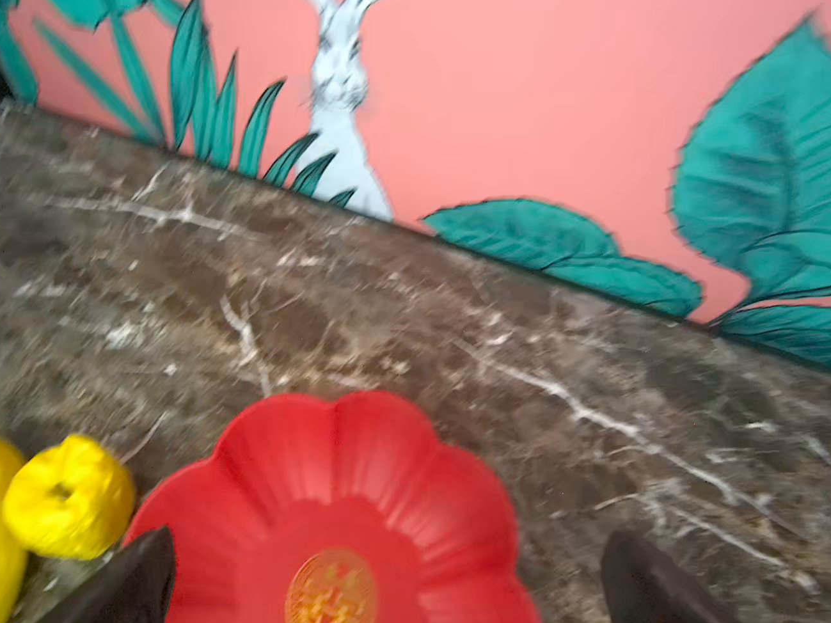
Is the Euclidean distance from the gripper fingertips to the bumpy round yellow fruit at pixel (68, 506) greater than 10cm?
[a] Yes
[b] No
a
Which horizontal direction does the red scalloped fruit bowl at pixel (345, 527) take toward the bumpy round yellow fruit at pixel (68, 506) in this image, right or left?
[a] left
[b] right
a
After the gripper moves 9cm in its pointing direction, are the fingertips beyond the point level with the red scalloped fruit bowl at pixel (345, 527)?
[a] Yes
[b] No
b
